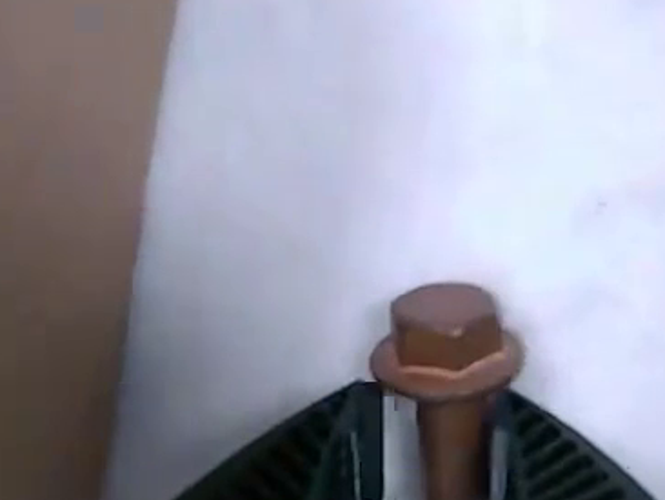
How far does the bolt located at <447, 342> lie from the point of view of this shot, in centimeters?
It's about 10.4 centimeters away.
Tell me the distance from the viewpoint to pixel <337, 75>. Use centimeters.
10.9 centimeters.
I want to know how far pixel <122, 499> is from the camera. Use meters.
Close to 0.135 meters.
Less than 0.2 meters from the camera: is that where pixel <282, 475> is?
yes
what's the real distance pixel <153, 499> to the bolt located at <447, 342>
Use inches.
My estimate is 2.3 inches.
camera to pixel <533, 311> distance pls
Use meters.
0.112 meters, roughly.
